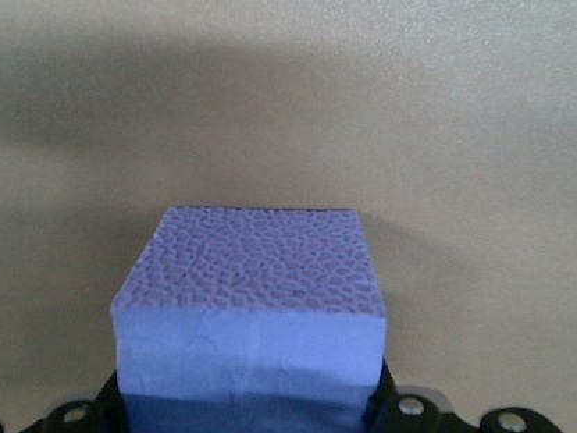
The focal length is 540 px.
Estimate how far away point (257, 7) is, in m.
0.152
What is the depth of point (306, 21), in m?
0.153
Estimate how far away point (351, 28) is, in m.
0.153
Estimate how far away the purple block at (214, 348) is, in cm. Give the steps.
Real size ~ 5.5 cm
Edge pixels: (117, 348), (383, 348)
Size in pixels = 383 - 117 = 266 px
Depth = focal length * real size / size in pixels = 540 * 5.5 / 266 = 11.2 cm
